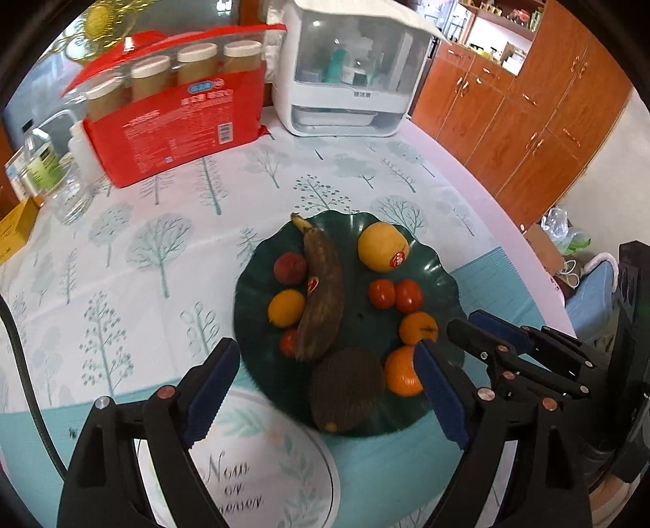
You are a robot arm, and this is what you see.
Prompt: Check whether the spot at pixel (303, 315) lies at a greater depth than the spot at pixel (495, 136). Return a boolean.
Response: False

Prompt: Distance from camera to the spot at pixel (506, 220): does it exceed 60 cm? Return a boolean.
Response: False

Prompt: Distance between the spot at pixel (289, 137) and the spot at pixel (506, 220) please
In cm, please. Use a full sentence.
Response: The 3D distance between the spot at pixel (289, 137) and the spot at pixel (506, 220) comes to 45.7 cm.

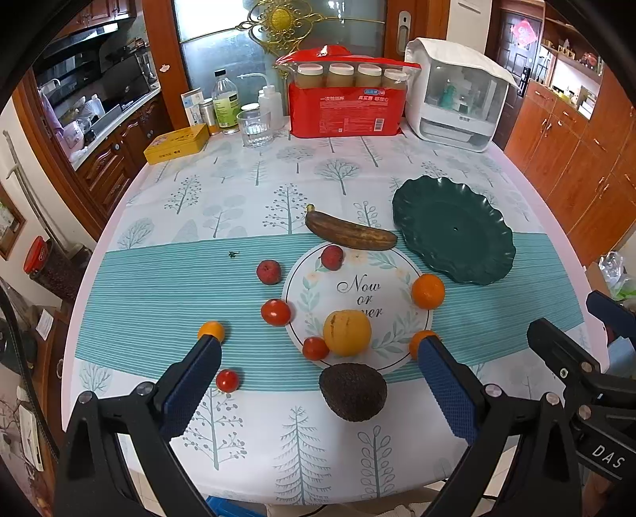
Prompt: Check whether the spot at pixel (268, 369) lies at a greater depth than the spot at pixel (353, 299). Return a boolean.
Response: False

Prompt: Distance from camera to the spot at pixel (158, 165): does it exceed 30 cm? Return a boolean.
Response: True

Prompt: Distance between the spot at pixel (158, 165) and the spot at pixel (353, 299) please
In cm, please. Use a full sentence.
Response: The 3D distance between the spot at pixel (158, 165) and the spot at pixel (353, 299) comes to 62.8 cm.

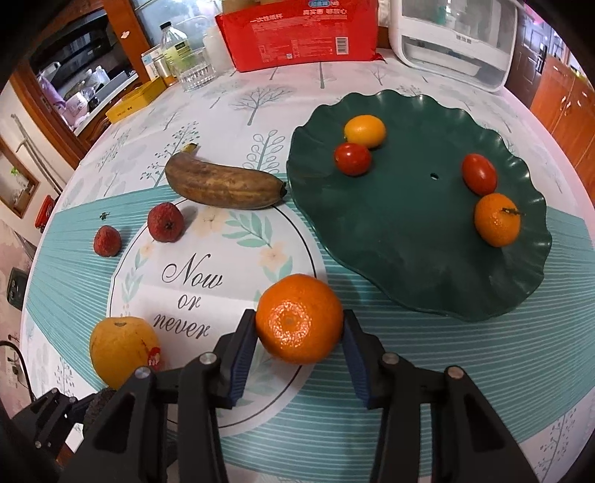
Prompt: Check whether the spot at pixel (304, 111) lies at a greater depth than the spot at pixel (409, 145). Return a boolean.
Response: True

Prompt: Distance from camera to the spot at pixel (318, 433): does it exceed 21 cm? Return a boolean.
Response: False

Prompt: Distance between the spot at pixel (280, 223) and the spot at pixel (114, 188) please
In cm, please. Use a full sentence.
Response: The 3D distance between the spot at pixel (280, 223) and the spot at pixel (114, 188) comes to 27.0 cm.

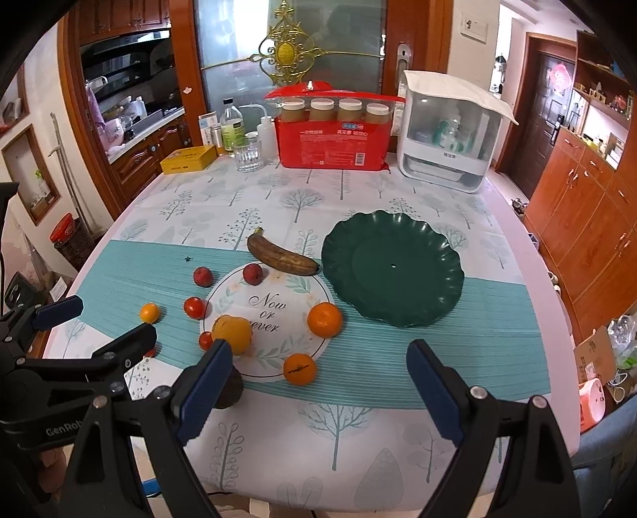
Prompt: Check whether the spot at pixel (177, 266) lies at a greater depth than the spot at pixel (265, 321). Return a boolean.
Response: True

Prompt: Distance from camera to the spot at pixel (247, 333): does it exceed 12 cm? Return a boolean.
Response: True

Prompt: Distance between the spot at pixel (173, 106) and the spot at pixel (186, 380) please
In cm, please. Use a full sentence.
Response: The 3D distance between the spot at pixel (173, 106) and the spot at pixel (186, 380) comes to 237.5 cm.

